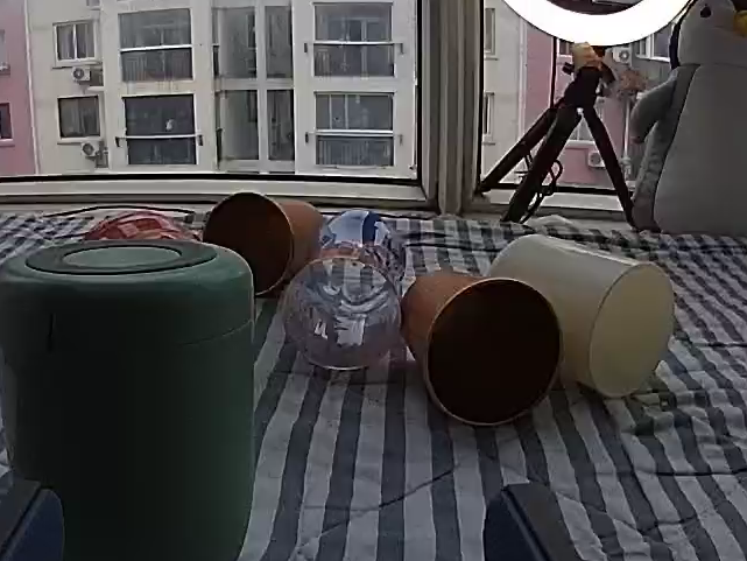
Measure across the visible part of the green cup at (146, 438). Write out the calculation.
True size ≈ 7.1 cm
Endpoints: (6, 448), (254, 431)
Size in the image = √((254 − 6)² + (448 − 431)²) = 249 px
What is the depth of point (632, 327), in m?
0.34
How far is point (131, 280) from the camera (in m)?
0.17
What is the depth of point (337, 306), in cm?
38.5
